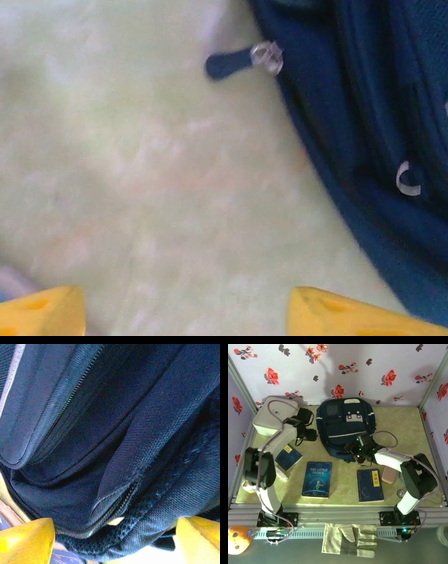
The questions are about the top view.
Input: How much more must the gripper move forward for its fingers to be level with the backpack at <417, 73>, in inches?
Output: 3.3 inches
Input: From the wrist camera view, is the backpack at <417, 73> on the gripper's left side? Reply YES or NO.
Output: NO
